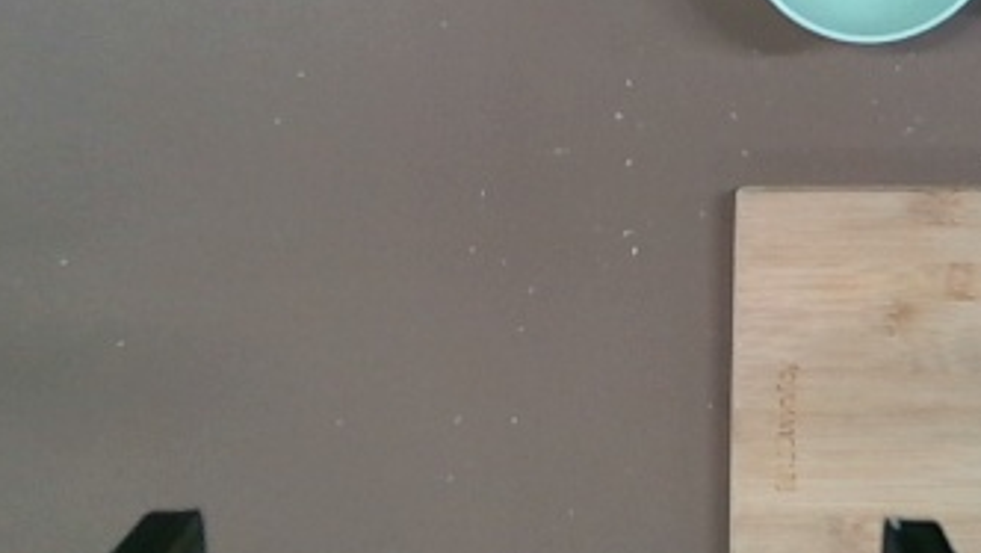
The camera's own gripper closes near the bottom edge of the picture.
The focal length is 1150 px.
Input: Tool tip moves 8 inches along its heading. Still short of the wooden cutting board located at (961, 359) afterwards?
Output: yep
Input: What's the sideways correction so the jaws line up with the wooden cutting board? [inches] Number only. Count right as positive.
Output: 7.1
